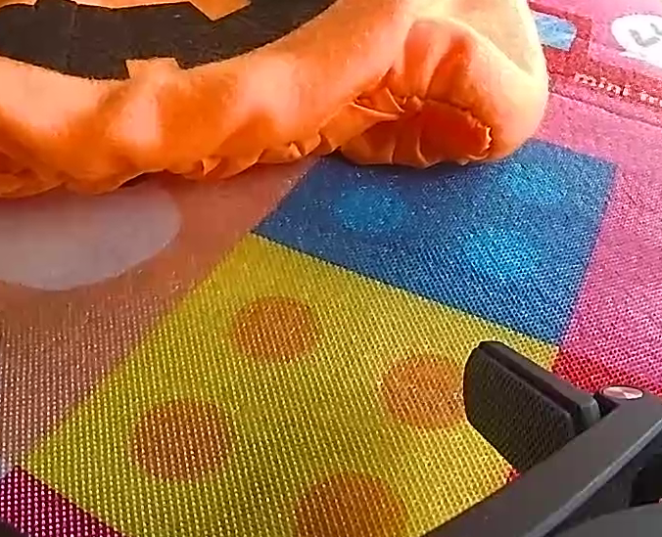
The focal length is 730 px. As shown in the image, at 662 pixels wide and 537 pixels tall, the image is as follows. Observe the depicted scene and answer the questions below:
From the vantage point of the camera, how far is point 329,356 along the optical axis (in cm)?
17.2

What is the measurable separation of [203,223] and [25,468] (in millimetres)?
88

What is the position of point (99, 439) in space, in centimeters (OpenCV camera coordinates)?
(-4.9, 3.8, 14.9)

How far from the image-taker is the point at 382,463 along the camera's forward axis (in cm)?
15.1

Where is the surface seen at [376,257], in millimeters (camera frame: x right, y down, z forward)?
(12, -3, 197)

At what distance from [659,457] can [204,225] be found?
0.146 meters

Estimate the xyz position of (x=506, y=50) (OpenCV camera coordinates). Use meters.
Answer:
(0.060, -0.070, 0.231)

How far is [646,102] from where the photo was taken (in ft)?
0.875

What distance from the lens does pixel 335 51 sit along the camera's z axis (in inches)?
7.84

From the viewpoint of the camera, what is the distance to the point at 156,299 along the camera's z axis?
0.591ft

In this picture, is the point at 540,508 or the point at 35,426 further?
the point at 35,426

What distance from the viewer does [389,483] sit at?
148 mm

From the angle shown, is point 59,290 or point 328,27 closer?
point 59,290

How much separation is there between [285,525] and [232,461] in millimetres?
19

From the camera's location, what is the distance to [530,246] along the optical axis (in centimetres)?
20.3

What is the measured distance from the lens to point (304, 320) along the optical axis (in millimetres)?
179

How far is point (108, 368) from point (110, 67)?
0.085m

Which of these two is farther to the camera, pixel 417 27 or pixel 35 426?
pixel 417 27

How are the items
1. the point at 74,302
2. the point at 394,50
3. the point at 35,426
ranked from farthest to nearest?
the point at 394,50 → the point at 74,302 → the point at 35,426

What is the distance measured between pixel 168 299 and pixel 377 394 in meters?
0.058

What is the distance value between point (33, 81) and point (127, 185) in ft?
0.144

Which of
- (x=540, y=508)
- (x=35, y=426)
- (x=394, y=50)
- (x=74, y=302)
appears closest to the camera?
(x=540, y=508)

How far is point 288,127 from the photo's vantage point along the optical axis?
197 millimetres
